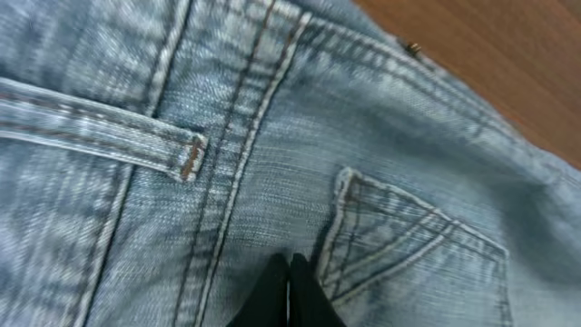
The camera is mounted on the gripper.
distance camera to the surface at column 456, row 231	20 centimeters
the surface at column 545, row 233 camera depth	23 centimeters
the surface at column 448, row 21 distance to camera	22 centimeters
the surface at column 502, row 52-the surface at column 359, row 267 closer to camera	the surface at column 359, row 267
